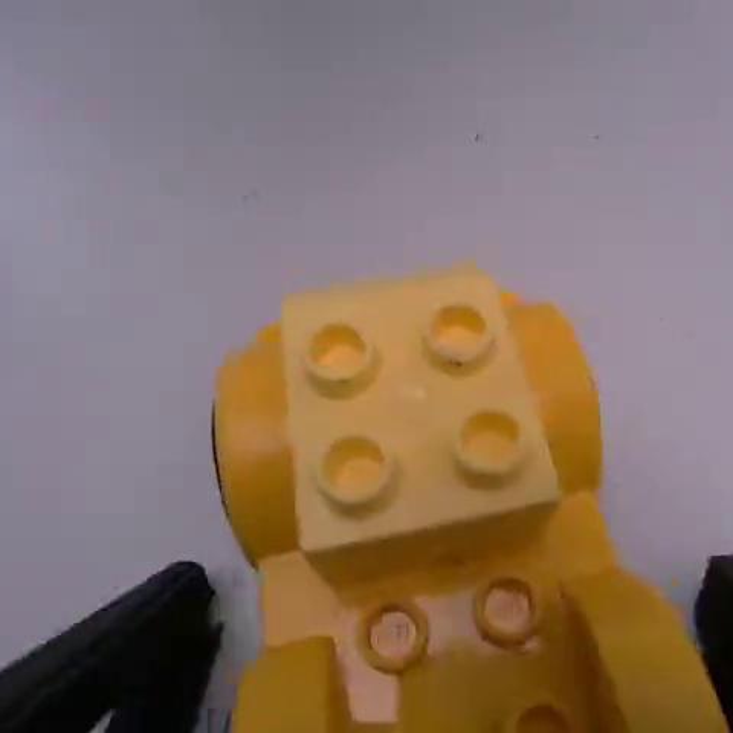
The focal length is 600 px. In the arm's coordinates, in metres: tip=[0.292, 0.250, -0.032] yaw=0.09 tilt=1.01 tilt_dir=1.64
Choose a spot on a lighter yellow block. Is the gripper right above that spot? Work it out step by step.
Lighter yellow block: pixel (414, 403)
Going straight down, the gripper lands at: (458, 593)
Offset right in the image: about -0.006 m
Offset up in the image: about 0.017 m
Image right, in the arm's axes = (cos(yaw), sin(yaw)) = (cos(0.09), sin(0.09)) = (0.996, 0.090)
Image up, in the arm's axes = (-sin(yaw), cos(yaw)) = (-0.090, 0.996)
Move = offset right * image right + offset up * image up = -0.006 * (0.996, 0.090) + 0.017 * (-0.090, 0.996) = (-0.008, 0.016) m
Goal = tip + move = (0.292, 0.250) + (-0.008, 0.016) = (0.284, 0.266) m
Length of the move = sqrt((-0.008)^2 + 0.016^2) = 0.018 m
Lined up (within 0.02 m)? 0.018 < 0.02, so yes
